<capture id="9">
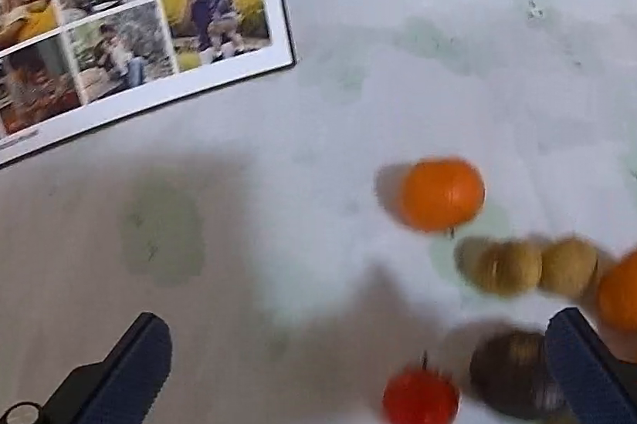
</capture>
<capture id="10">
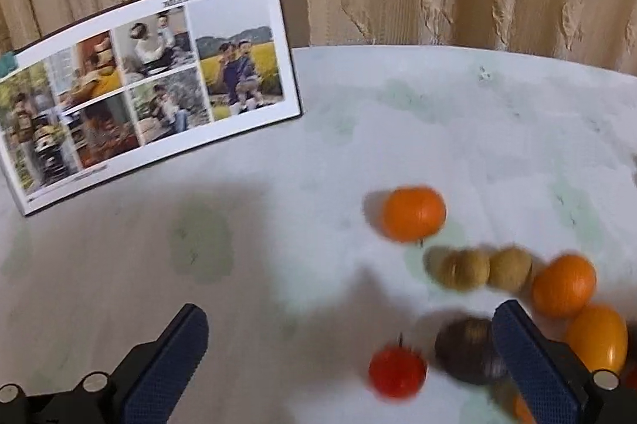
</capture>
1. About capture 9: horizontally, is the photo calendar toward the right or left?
Left
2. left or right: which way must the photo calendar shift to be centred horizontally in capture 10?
Right
